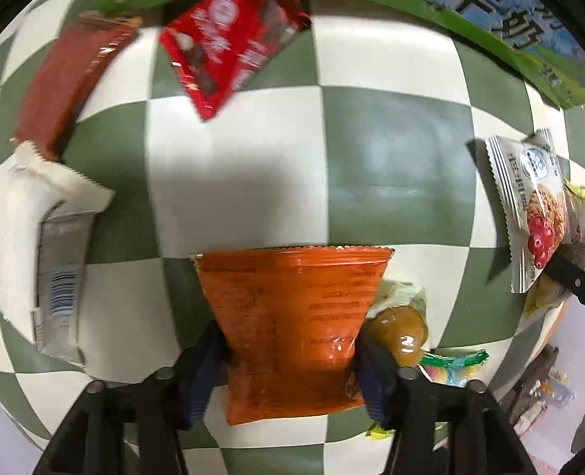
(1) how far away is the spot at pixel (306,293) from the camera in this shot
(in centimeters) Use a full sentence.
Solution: The spot at pixel (306,293) sits 8.8 cm from the camera.
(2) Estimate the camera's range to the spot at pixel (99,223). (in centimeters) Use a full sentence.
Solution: The depth at the spot at pixel (99,223) is 9.5 cm.
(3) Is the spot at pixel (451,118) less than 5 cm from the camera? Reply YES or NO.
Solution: NO
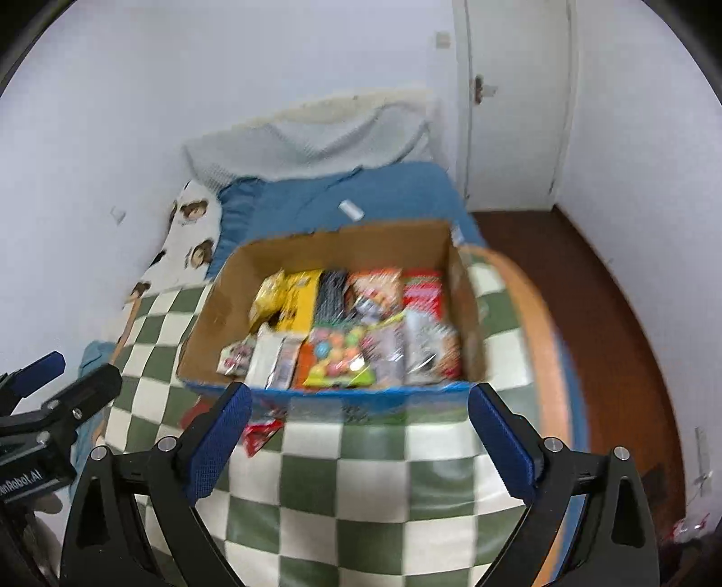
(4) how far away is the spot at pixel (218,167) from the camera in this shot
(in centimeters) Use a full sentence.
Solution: The spot at pixel (218,167) sits 142.3 cm from the camera.
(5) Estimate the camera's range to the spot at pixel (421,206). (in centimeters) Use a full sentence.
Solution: The depth at the spot at pixel (421,206) is 118.3 cm.
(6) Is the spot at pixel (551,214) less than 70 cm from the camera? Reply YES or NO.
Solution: NO
